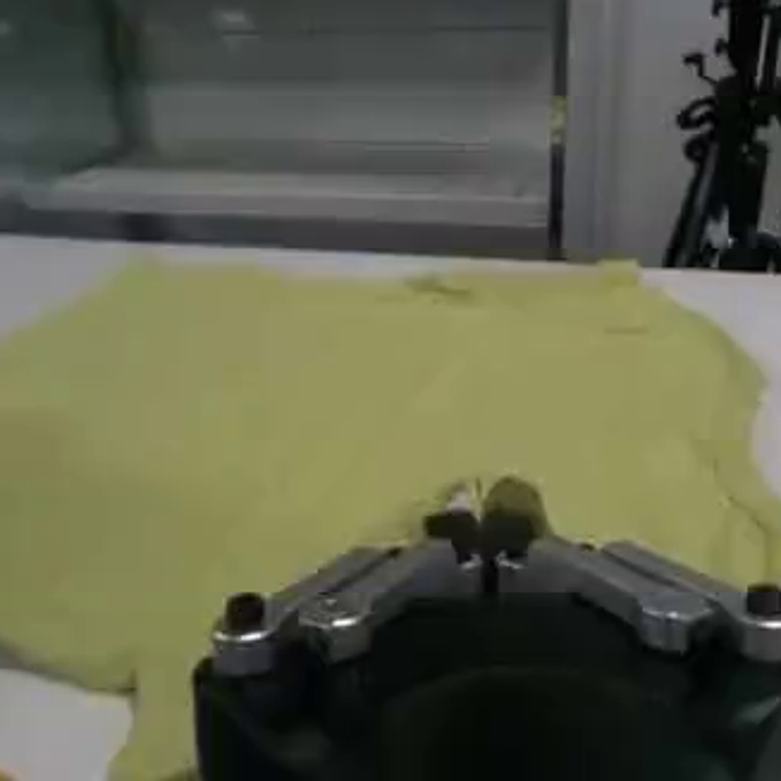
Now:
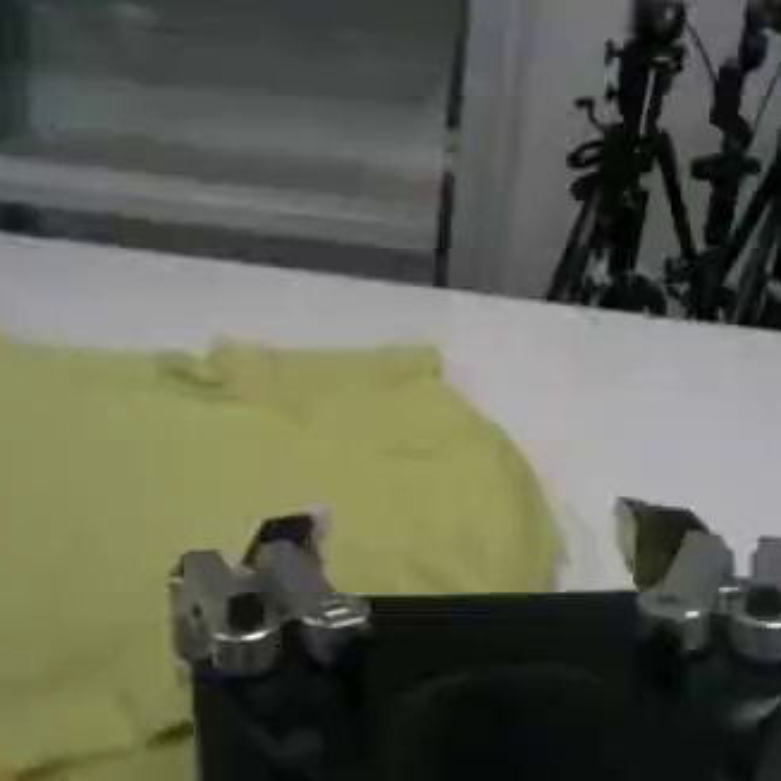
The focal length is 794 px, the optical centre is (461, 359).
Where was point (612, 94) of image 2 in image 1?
[722, 46]
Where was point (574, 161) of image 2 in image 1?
[685, 120]
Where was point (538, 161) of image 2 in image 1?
[641, 126]
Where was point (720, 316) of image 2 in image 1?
out of view
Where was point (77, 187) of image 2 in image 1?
[200, 193]
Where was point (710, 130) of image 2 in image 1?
out of view
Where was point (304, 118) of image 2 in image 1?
[407, 105]
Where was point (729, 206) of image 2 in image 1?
out of view
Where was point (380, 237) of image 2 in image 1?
[492, 217]
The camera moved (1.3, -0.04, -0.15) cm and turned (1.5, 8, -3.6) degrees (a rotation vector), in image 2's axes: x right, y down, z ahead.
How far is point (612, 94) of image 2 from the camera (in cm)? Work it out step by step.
In image 1: (722, 46)
Lens distortion: small
Corrected for the turn = (722, 46) rotated by (-1.5, -8, 3.6) degrees = (619, 93)
Disparity in x = 619 - 612 = 7 px, too small to triangulate
Estimated depth: about 118.4 cm
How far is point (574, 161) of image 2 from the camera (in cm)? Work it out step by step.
In image 1: (685, 120)
Lens distortion: small
Corrected for the turn = (685, 120) rotated by (-1.5, -8, 3.6) degrees = (581, 160)
Disparity in x = 581 - 574 = 7 px, too small to triangulate
Estimated depth: about 133.8 cm
